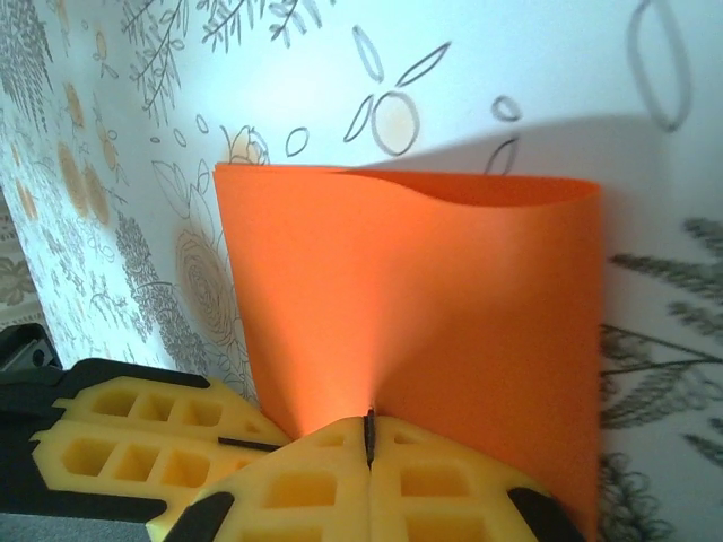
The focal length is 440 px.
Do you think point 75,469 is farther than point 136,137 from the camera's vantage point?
No

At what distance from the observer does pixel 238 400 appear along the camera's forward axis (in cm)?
13.5

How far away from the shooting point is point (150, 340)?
8.27 inches

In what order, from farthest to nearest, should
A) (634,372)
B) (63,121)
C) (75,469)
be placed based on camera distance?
1. (63,121)
2. (75,469)
3. (634,372)

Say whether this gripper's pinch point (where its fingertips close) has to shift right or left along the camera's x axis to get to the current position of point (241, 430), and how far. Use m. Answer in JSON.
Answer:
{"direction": "left", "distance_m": 0.036}

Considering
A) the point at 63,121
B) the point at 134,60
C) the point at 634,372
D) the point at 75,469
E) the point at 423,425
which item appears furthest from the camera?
the point at 63,121

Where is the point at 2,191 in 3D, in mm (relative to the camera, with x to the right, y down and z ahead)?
(-414, -91, 498)

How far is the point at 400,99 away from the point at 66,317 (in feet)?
1.504

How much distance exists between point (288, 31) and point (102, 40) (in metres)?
0.103

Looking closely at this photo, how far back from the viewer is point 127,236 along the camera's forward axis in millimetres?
188

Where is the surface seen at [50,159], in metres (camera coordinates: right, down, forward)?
(-0.186, -0.065, 0.257)

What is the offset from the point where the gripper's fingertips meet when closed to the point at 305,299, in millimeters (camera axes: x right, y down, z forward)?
(-14, -29, 4)

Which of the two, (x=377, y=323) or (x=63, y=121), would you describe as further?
(x=63, y=121)

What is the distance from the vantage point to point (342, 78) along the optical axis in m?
0.072

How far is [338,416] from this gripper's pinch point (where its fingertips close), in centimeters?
1.3

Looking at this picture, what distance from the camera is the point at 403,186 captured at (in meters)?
0.067

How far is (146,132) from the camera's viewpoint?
0.459ft

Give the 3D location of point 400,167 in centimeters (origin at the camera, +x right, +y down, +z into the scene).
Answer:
(0.6, -1.6, 6.9)

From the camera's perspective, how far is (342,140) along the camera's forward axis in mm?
77

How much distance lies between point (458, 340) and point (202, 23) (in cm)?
8.9

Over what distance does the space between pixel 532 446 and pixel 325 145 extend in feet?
0.197

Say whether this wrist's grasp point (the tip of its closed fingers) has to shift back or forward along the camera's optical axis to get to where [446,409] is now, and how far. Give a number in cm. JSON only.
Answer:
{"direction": "back", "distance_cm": 1.8}

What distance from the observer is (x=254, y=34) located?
0.086 m

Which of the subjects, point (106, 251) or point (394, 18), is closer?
point (394, 18)

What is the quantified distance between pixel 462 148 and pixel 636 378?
0.119ft

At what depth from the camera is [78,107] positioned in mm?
185
